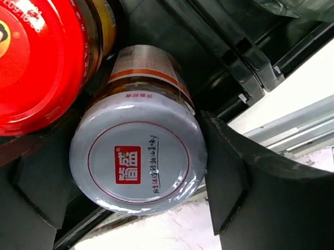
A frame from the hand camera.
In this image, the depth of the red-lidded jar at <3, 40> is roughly 3.5 in.
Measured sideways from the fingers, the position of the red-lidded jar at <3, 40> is 1.7 in left.
